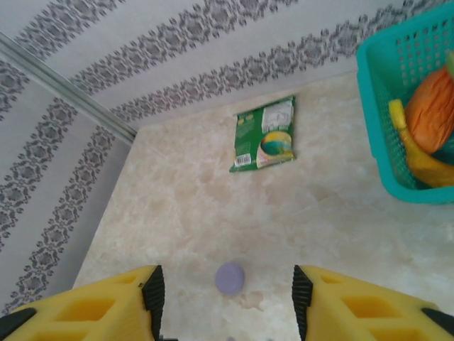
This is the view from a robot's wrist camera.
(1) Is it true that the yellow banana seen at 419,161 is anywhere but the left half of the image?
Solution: Yes.
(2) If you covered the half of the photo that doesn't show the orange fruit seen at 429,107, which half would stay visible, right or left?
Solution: Right.
